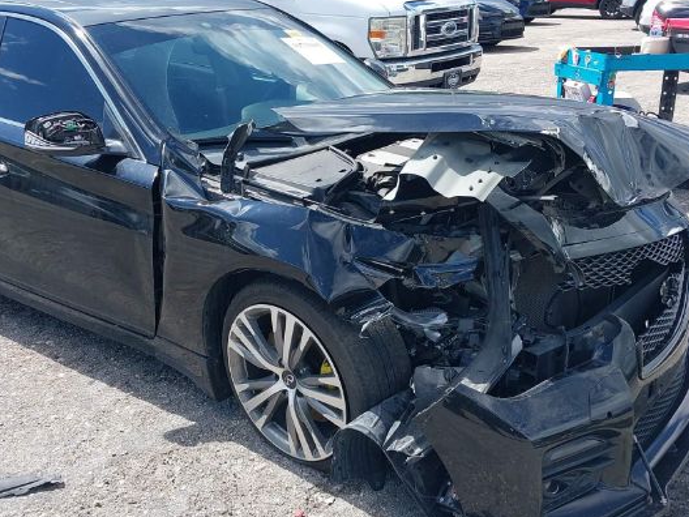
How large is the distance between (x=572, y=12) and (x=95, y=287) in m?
27.2

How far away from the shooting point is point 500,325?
3048mm

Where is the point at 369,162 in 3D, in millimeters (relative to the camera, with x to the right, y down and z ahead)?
(104, -399, 3778)

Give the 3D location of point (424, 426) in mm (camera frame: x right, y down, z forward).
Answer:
(254, 534, 2892)

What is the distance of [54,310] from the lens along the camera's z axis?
4.29 meters

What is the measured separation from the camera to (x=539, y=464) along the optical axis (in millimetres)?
2768

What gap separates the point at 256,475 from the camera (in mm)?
3506

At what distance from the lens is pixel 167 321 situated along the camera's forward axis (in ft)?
12.4

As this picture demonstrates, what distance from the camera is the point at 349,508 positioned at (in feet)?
10.8

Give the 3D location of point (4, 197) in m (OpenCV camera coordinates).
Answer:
(-1.65, -0.30, 4.29)

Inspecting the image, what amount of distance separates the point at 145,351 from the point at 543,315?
173 cm

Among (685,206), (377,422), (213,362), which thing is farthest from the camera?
(685,206)

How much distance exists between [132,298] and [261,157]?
0.85m

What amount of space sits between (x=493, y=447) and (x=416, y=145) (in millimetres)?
1712

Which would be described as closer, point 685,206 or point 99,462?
point 99,462

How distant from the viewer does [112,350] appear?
4.57 meters

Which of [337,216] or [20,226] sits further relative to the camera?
[20,226]

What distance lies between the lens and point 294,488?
3423 mm

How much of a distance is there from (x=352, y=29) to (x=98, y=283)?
21.0 ft

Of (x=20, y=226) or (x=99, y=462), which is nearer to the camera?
(x=99, y=462)

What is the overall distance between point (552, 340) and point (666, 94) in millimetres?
5255

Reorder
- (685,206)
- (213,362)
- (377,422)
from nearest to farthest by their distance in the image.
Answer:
(377,422), (213,362), (685,206)

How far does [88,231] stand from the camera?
396 centimetres
